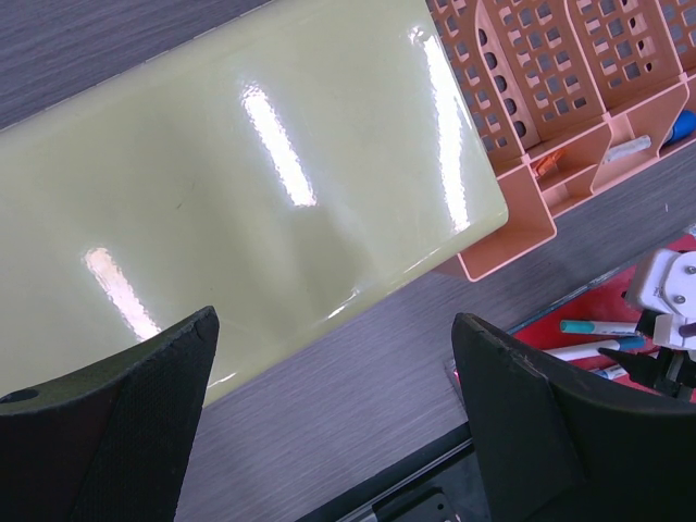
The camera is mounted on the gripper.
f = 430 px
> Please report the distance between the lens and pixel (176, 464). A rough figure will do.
0.11m
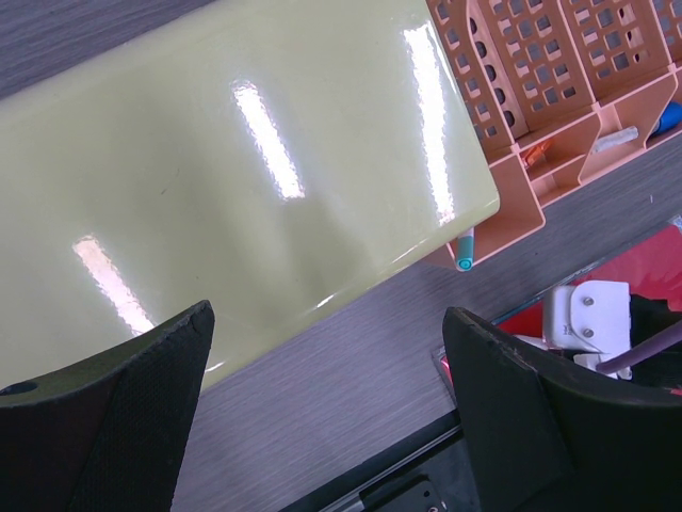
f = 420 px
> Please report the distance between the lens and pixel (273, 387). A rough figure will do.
0.38m
